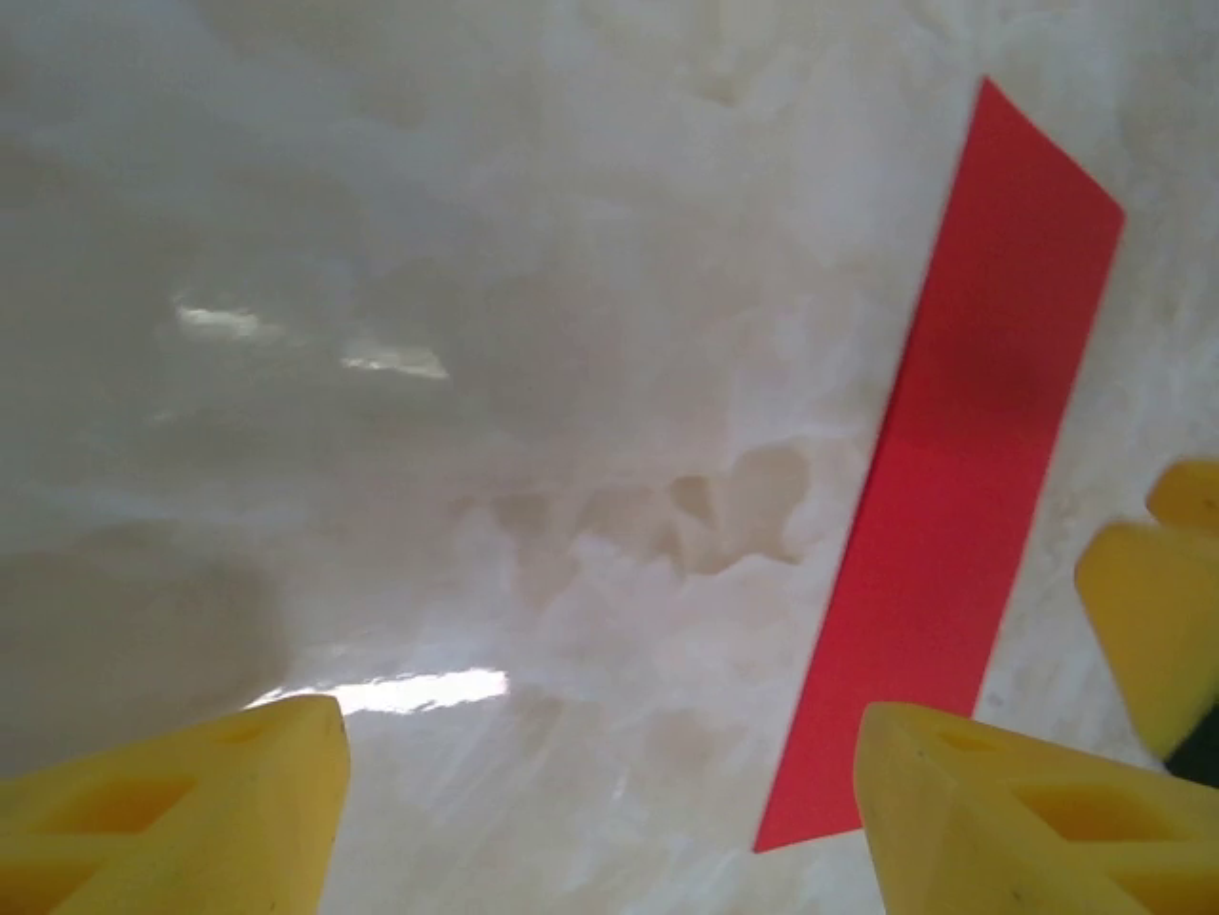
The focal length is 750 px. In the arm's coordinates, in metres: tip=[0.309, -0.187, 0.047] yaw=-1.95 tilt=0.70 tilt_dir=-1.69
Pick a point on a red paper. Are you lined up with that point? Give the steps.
Red paper: pixel (1031, 229)
Where the gripper would land if it went straight down: (465, 628)
Error right in the image ≈ 0.167 m
Error up in the image ≈ 0.064 m
Image right, in the arm's axes = (cos(yaw), sin(yaw)) = (cos(-1.95), sin(-1.95)) = (-0.370, -0.929)
Image up, in the arm's axes = (-sin(yaw), cos(yaw)) = (0.929, -0.370)
Move = error right × image right + error up × image up = 0.167 × (-0.370, -0.929) + 0.064 × (0.929, -0.370) = (-0.002, -0.179) m
Goal = tip + move = (0.309, -0.187) + (-0.002, -0.179) = (0.307, -0.366) m
Length of the move = √((-0.002)² + (-0.179)²) = 0.179 m
Lined up (within 0.02 m)? 0.179 ≥ 0.02, so no
